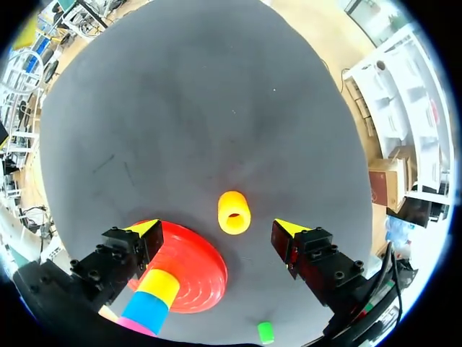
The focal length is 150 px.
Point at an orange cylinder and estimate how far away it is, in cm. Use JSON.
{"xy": [234, 211], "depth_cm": 12.3}
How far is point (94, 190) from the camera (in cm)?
17.6
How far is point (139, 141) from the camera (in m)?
0.170
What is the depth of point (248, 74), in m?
0.160
